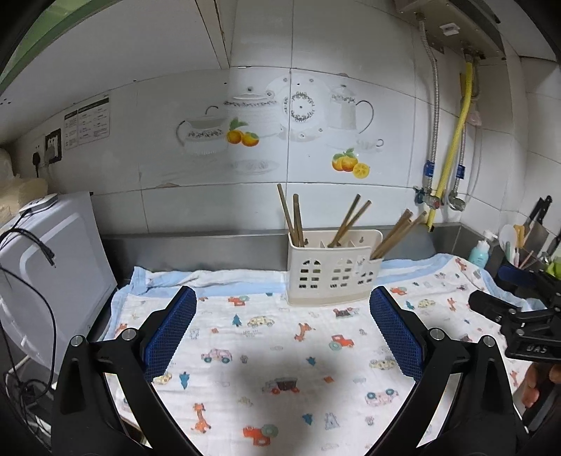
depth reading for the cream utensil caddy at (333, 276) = 40 centimetres
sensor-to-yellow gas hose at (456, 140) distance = 40 centimetres
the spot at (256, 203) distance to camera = 47 centimetres
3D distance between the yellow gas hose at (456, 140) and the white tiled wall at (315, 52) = 42 centimetres
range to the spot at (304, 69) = 36 centimetres
